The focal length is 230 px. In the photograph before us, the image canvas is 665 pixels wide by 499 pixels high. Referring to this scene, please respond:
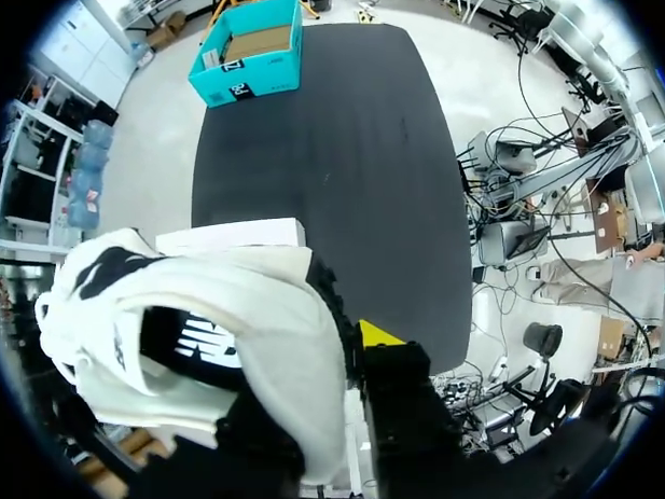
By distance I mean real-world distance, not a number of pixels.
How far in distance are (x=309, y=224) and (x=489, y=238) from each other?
1.057m

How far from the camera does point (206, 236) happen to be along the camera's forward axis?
0.363 m

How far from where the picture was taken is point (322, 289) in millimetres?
118

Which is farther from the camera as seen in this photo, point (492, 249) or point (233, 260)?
point (492, 249)

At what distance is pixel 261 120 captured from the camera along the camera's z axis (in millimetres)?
516

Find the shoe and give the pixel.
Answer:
(204, 333)

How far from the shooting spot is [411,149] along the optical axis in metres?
0.510

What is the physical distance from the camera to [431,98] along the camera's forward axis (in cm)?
51.6

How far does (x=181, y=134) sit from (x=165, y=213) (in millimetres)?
650

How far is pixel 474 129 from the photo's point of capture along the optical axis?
1277mm

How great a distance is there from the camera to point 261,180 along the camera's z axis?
0.510 meters

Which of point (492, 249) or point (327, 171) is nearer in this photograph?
point (327, 171)

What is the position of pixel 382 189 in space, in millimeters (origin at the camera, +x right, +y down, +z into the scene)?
(115, -140, 507)

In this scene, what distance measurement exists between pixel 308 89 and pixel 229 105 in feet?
0.789

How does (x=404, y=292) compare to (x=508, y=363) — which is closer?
(x=404, y=292)

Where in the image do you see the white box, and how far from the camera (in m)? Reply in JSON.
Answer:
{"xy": [247, 234], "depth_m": 0.362}

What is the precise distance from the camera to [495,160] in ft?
3.061

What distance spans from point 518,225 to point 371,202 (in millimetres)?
1012

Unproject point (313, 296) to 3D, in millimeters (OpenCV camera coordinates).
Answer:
(-8, 20, 95)
